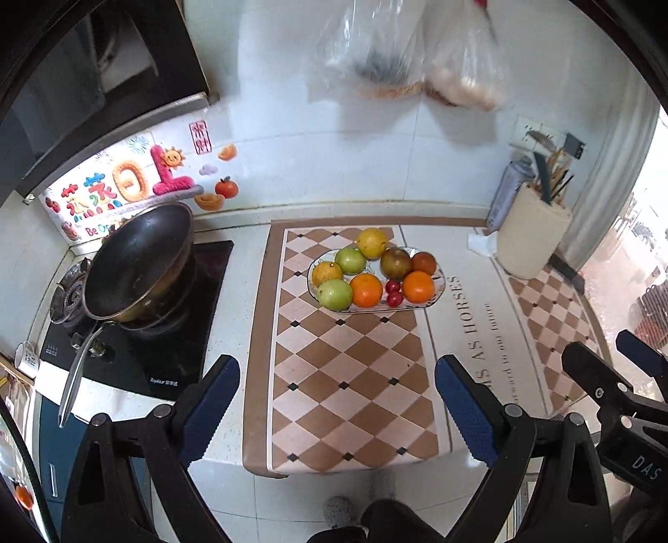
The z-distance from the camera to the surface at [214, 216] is 62.0 cm.
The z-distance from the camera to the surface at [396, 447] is 33.2 cm.
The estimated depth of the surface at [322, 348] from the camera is 44.3 cm.
